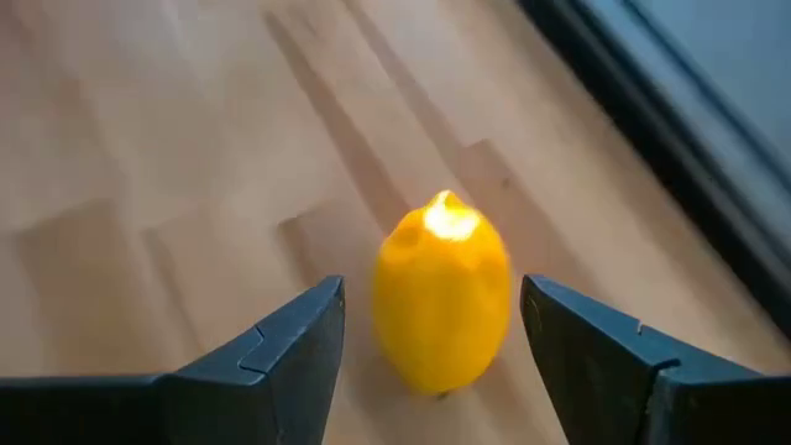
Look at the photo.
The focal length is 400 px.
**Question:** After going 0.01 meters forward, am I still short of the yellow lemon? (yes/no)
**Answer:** yes

